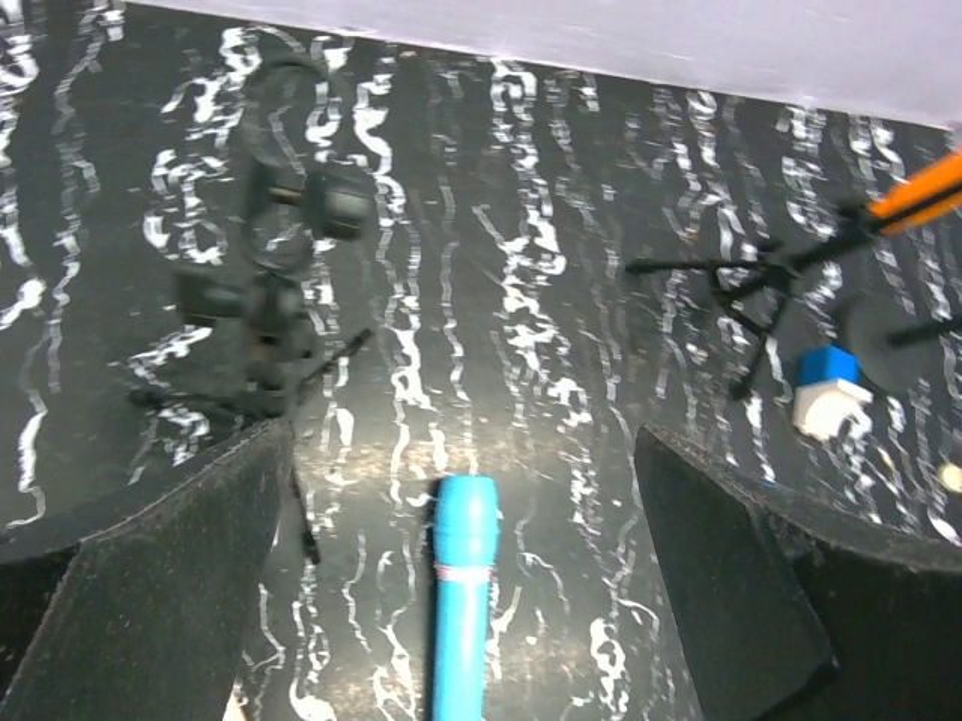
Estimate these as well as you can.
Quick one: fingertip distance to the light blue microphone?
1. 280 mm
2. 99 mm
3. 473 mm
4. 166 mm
1

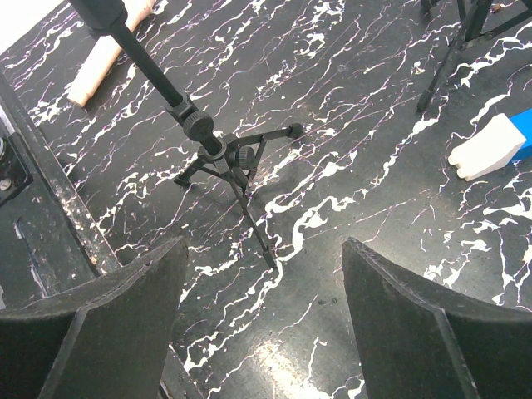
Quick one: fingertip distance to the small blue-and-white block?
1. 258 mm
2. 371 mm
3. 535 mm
1

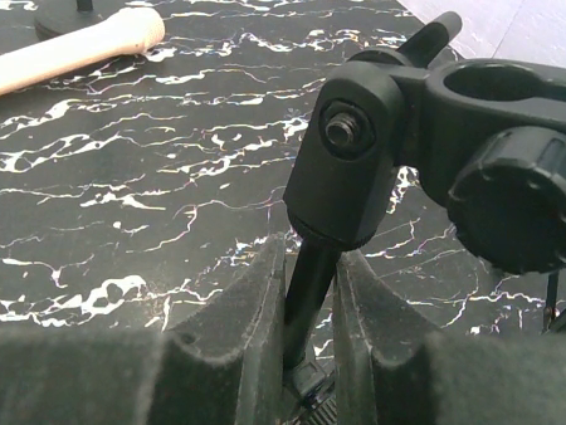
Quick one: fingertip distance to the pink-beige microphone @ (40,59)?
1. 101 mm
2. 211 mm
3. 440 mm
3

